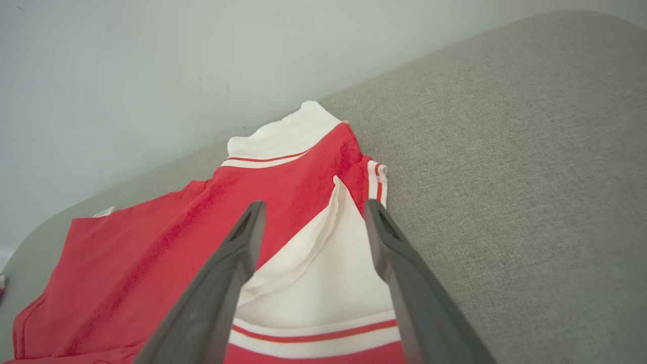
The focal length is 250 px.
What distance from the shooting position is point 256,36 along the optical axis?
0.392 m

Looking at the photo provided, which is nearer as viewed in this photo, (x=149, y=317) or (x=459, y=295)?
(x=459, y=295)

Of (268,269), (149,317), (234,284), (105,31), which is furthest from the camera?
(105,31)

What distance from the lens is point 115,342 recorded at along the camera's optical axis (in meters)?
0.215

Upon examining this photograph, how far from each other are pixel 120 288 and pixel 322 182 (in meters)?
0.228

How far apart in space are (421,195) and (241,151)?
0.732 ft

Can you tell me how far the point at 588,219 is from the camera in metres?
0.143

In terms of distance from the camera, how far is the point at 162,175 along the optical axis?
0.372 m

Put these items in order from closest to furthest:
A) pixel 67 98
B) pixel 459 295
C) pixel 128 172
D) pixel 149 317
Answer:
1. pixel 459 295
2. pixel 149 317
3. pixel 67 98
4. pixel 128 172

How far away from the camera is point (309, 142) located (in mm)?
270

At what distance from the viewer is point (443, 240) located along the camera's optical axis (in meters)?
0.164

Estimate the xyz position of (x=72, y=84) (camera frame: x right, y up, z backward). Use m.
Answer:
(-0.444, 0.204, -0.413)

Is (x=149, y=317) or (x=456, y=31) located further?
(x=456, y=31)

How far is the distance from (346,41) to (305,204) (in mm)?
337

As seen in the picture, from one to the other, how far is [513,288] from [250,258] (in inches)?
5.83

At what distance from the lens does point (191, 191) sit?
0.964ft

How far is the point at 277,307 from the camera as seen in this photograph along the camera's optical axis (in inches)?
6.77

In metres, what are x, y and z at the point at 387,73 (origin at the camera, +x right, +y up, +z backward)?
(0.080, 0.158, -0.306)

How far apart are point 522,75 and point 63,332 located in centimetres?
51.5

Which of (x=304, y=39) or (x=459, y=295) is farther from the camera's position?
(x=304, y=39)

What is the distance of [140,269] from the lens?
0.244 meters

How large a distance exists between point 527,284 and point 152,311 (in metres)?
0.289

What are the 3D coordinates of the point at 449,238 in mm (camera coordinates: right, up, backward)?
(85, -26, -164)
